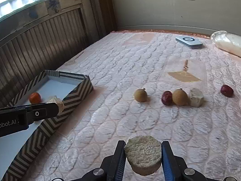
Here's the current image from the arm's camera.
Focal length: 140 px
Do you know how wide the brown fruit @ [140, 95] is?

The width of the brown fruit @ [140, 95] is 2.4 cm.

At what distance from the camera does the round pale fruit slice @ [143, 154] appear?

The camera's distance to the round pale fruit slice @ [143, 154] comes out to 10.8 cm.

